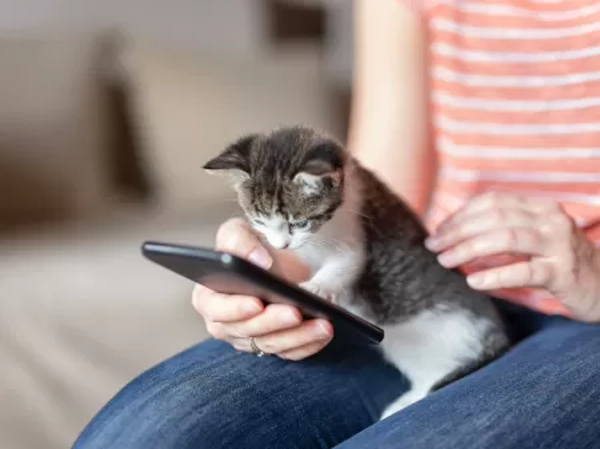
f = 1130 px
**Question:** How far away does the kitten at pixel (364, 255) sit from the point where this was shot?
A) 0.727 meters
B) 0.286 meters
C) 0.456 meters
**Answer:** A) 0.727 meters

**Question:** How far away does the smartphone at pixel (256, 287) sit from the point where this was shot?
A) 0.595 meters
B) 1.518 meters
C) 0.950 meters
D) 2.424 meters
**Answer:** A) 0.595 meters

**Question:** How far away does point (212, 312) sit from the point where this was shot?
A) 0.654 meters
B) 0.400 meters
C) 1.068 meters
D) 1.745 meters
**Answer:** A) 0.654 meters

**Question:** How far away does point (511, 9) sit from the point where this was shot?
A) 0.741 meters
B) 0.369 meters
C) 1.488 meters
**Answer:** A) 0.741 meters

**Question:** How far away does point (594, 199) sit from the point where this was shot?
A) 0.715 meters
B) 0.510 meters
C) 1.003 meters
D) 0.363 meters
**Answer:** A) 0.715 meters

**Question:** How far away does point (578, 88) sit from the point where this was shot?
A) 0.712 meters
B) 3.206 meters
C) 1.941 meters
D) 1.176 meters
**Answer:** A) 0.712 meters

